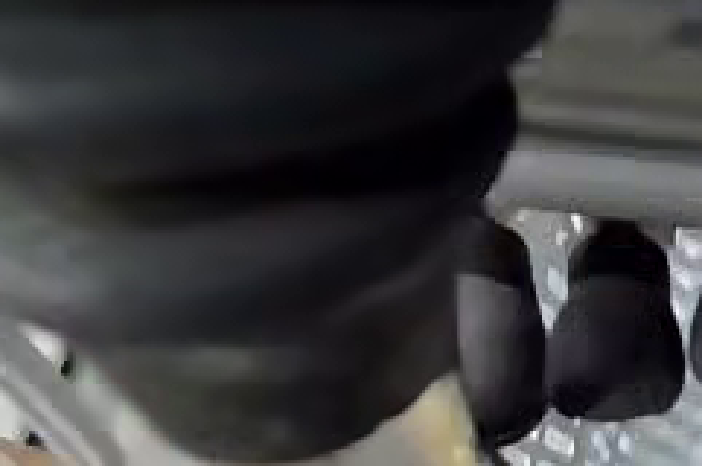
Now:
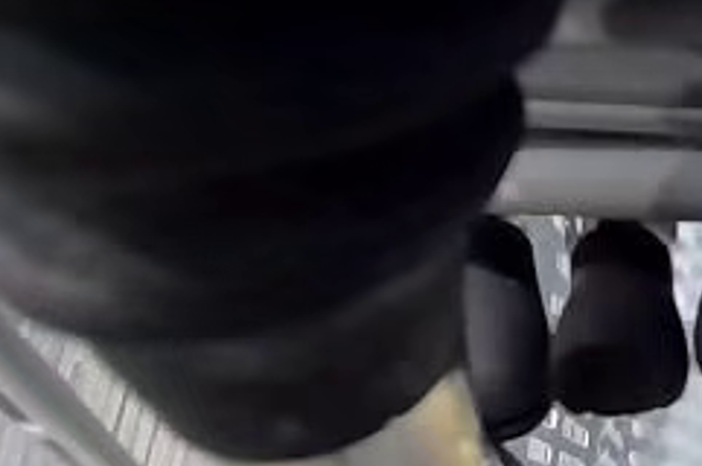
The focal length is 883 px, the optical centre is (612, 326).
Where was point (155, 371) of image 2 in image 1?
on the gripper
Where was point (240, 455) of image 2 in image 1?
on the gripper
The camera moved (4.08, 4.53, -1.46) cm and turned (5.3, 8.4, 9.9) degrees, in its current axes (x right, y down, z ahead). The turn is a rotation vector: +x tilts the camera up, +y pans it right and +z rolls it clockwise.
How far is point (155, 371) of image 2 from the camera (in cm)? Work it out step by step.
Same point in image 1: it moves with the camera, so can't triangulate
Depth ≈ 6.2 cm
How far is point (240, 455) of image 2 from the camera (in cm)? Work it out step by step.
Same point in image 1: it moves with the camera, so can't triangulate
Depth ≈ 7.0 cm
